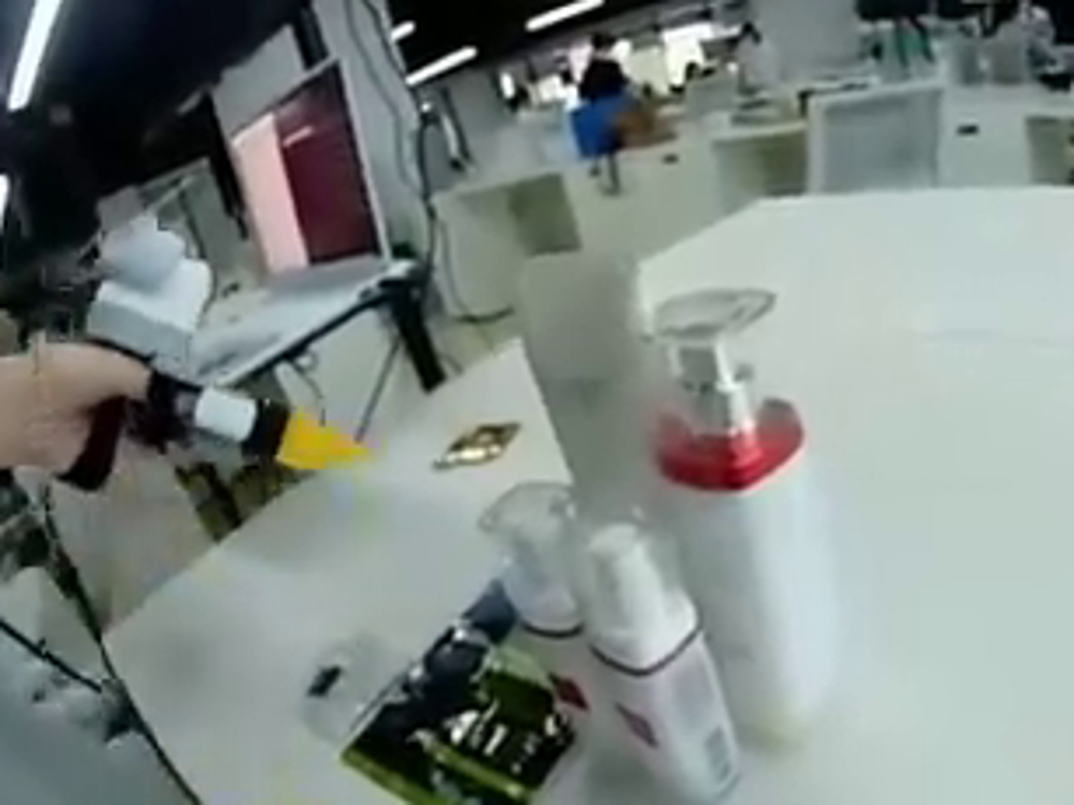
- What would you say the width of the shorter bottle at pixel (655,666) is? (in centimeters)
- 3.5 cm
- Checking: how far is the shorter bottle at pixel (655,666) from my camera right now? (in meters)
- 0.213 m
